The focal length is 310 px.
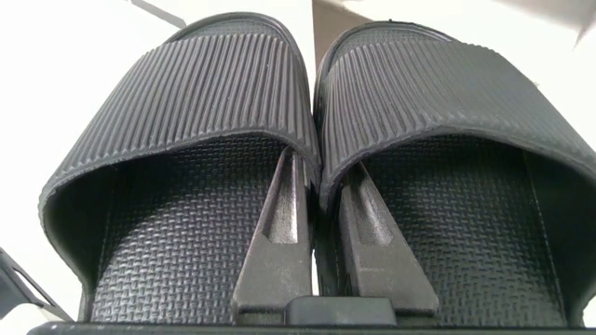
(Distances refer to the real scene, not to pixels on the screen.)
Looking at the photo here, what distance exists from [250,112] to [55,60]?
172.1 cm

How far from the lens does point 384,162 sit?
0.113 metres

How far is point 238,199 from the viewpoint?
0.349 feet

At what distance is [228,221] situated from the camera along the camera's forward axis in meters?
0.102

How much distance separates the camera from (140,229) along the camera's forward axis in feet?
0.340

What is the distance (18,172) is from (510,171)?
1575 mm

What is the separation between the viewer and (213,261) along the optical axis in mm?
95

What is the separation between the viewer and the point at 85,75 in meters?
1.298

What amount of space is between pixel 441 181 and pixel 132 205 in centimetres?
11.1

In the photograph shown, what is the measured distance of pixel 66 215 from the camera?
0.091 m

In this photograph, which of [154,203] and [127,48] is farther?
[127,48]

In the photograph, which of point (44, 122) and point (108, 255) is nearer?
point (108, 255)

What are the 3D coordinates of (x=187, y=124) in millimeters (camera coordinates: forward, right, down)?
(79, -28, -11)

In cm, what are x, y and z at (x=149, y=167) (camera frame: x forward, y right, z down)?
(11.4, -5.5, 0.1)

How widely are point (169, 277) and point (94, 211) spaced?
3.5 cm

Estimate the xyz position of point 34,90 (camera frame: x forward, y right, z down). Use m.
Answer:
(1.309, -1.131, -0.323)

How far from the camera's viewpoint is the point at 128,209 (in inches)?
4.21

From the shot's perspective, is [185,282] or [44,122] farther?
[44,122]

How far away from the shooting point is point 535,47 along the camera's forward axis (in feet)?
1.195

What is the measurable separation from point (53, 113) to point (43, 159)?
0.204 metres
